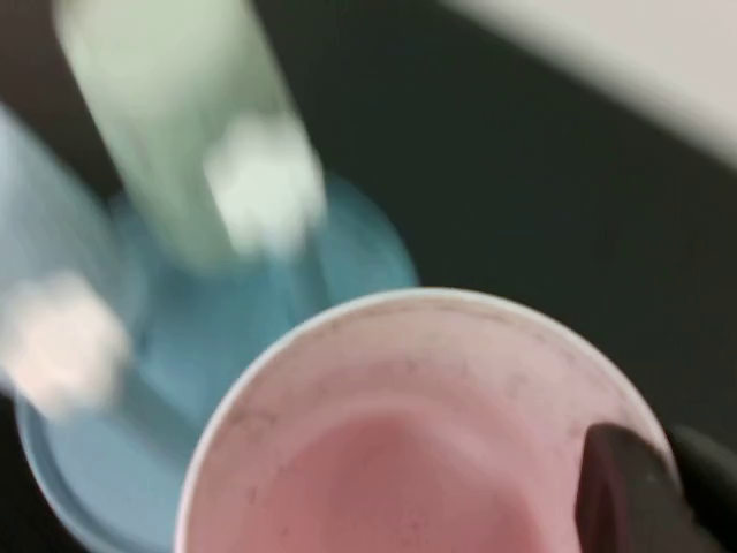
The distance from the camera to the spot at pixel (135, 278) is 15.2 inches.
The distance from the camera to the spot at pixel (137, 264) is 15.3 inches.
The distance from the camera to the spot at pixel (483, 115) is 16.7 inches.
The distance from the camera to the spot at pixel (622, 427) is 4.4 inches.
The distance from the camera to the spot at pixel (539, 186) is 15.8 inches.
The distance from the camera to the spot at pixel (417, 410) is 6.9 inches.
The range from the camera to the spot at pixel (298, 66) is 17.8 inches.
Measured point to point, the spot at pixel (298, 66) and the spot at pixel (417, 410) are 13.1 inches apart.
